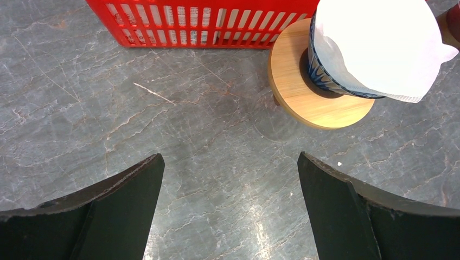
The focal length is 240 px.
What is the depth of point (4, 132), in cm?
29.4
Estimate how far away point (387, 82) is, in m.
0.155
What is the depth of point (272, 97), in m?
0.379
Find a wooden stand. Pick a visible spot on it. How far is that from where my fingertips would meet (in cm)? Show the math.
Where the fingertips would meet: pixel (230, 159), depth: about 14.9 cm
Wooden stand: pixel (326, 113), depth: about 22.7 cm
Ahead = object depth - fingertip depth = 22.7 - 14.9 = 7.8 cm
Right of the fingertips: about 9.2 cm
Down from the fingertips: about -3.5 cm
Total distance = sqrt(ahead^2 + right^2 + down^2) = sqrt(7.8^2 + 9.2^2 + (-3.5)^2) = 12.6 cm
